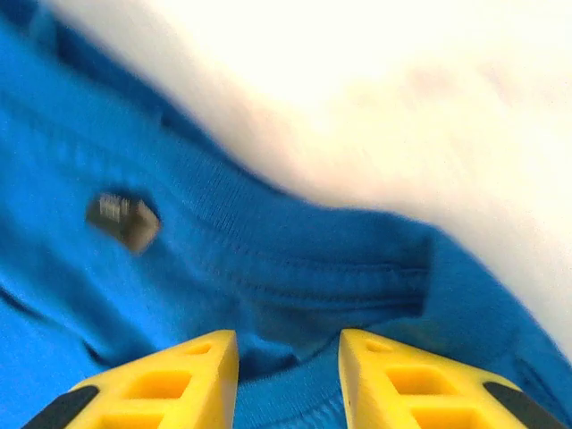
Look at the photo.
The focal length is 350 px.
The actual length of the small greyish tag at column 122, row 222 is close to 1 in.
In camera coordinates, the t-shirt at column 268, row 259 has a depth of 4 in.
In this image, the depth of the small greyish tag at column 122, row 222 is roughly 4 in.
